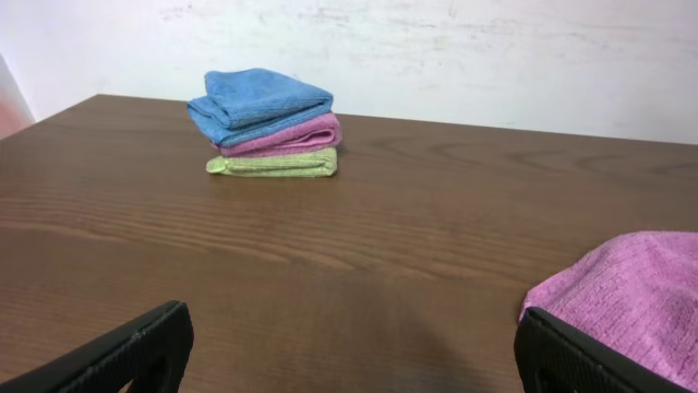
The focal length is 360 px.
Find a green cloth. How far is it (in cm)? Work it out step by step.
Pixel: (313, 164)
Edge pixels: (209, 171), (336, 161)
Apparent size = √((336 − 209)² + (171 − 161)²) = 127 px
Physical size ≈ 15.4 cm
Distance from the camera = focal length × physical size / apparent size = 360 × 15.4 / 127 = 43.7 cm
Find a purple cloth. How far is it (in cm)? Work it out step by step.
Pixel: (313, 135)
Edge pixels: (242, 156), (339, 127)
Apparent size = √((339 − 242)² + (156 − 127)²) = 101 px
Physical size ≈ 12.4 cm
Distance from the camera = focal length × physical size / apparent size = 360 × 12.4 / 101 = 44.2 cm
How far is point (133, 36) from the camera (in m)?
0.622
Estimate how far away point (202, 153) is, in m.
0.480
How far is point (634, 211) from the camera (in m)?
0.408
